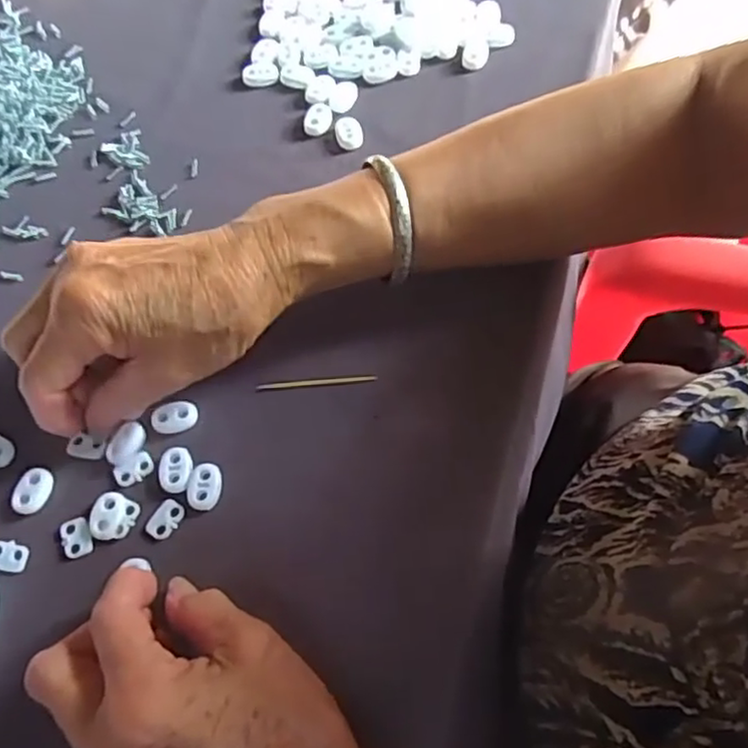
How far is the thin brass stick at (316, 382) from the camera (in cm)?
33.7
